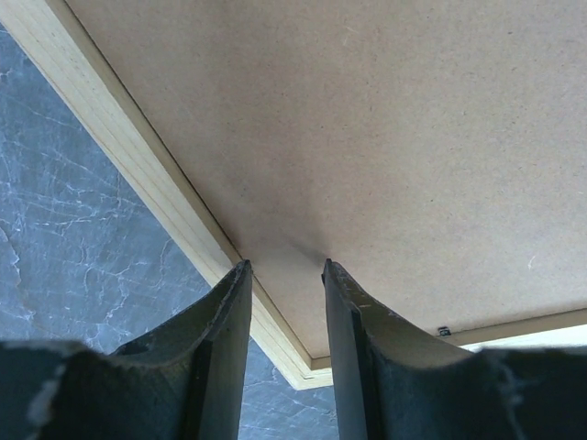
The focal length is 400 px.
Farther one, the spot at x=545, y=320 or the spot at x=146, y=146?
Answer:
That's the spot at x=545, y=320.
Could you work out the distance between the spot at x=545, y=320 and the spot at x=146, y=146, in metres?
Answer:
Approximately 0.170 m.
Seen from the camera, which is farther off, the spot at x=501, y=239 or the spot at x=265, y=69?
Answer:
The spot at x=501, y=239 lies farther out.
